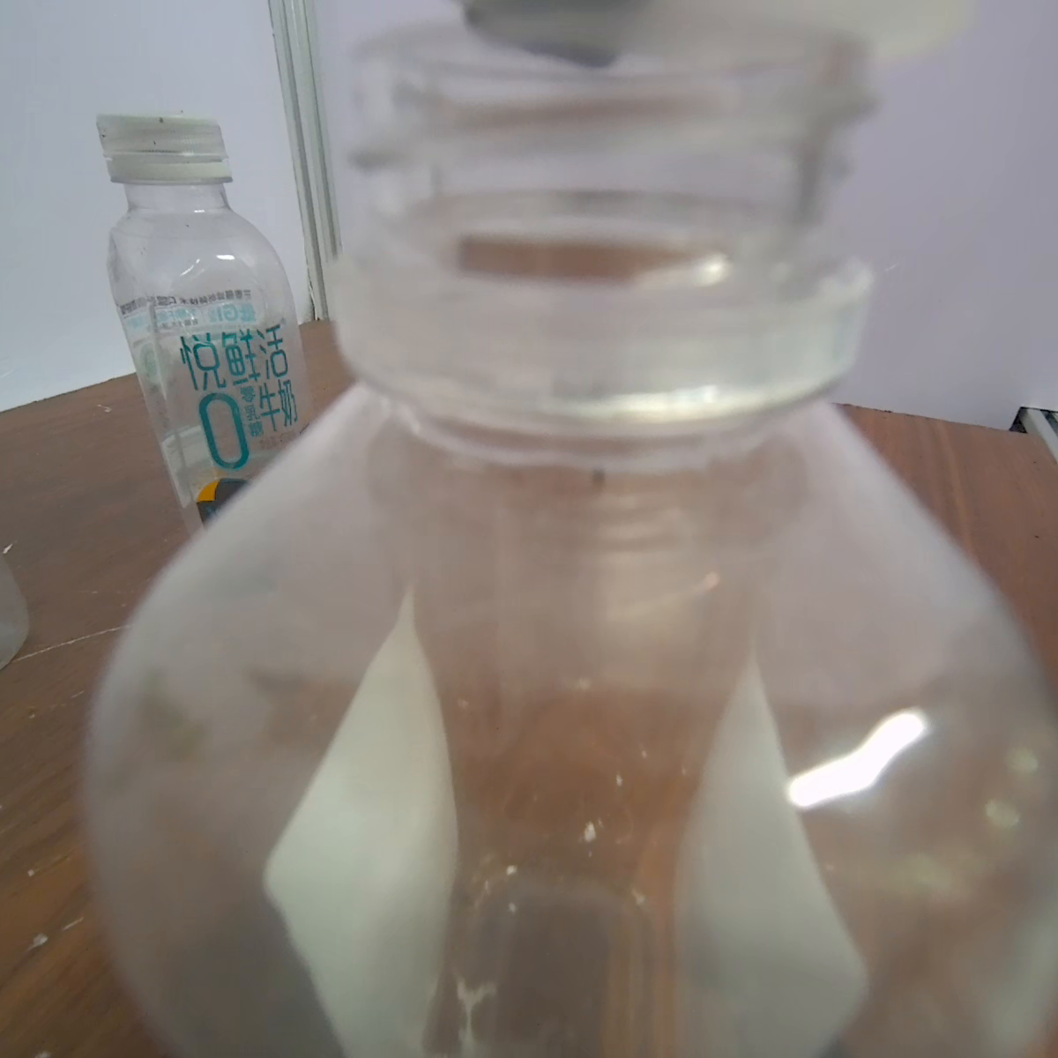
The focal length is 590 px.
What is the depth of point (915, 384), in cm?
49.4
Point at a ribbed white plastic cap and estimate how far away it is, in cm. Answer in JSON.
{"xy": [160, 148], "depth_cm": 20.0}
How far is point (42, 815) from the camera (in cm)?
18.0
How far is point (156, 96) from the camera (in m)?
0.482
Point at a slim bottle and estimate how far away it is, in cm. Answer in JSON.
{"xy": [201, 292], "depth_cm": 22.0}
